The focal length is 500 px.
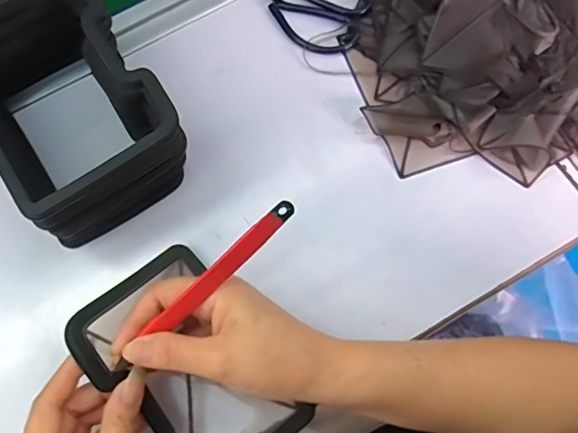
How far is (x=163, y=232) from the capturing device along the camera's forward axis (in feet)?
1.171

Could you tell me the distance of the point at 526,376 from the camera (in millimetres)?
300

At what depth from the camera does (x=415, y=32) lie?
39.3cm

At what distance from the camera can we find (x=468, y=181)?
1.265 ft

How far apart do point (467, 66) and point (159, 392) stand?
1.045ft

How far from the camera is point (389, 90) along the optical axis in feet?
1.304

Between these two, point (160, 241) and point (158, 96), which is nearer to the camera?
point (158, 96)

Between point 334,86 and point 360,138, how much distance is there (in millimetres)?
48

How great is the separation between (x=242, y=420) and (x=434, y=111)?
0.850ft

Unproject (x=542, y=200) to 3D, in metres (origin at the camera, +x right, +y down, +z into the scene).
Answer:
(0.182, -0.012, 0.384)

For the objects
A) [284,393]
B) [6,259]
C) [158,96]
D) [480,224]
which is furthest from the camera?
[480,224]

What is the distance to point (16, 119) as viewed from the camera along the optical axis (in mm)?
367

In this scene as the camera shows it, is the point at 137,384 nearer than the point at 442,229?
Yes

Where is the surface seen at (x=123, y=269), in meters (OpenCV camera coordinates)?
(-0.119, 0.038, 0.349)

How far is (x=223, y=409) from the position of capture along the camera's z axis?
12.66 inches

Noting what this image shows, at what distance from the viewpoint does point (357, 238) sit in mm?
364

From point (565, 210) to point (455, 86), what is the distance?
0.390 ft

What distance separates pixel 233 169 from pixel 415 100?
148 millimetres

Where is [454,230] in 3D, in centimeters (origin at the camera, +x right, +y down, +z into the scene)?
(11.9, 1.0, 37.8)

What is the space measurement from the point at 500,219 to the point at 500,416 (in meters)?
0.144

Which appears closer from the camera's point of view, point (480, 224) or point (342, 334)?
point (342, 334)

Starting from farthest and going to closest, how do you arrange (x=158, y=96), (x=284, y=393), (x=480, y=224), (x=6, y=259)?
(x=480, y=224) → (x=6, y=259) → (x=158, y=96) → (x=284, y=393)

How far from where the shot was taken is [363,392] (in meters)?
0.282
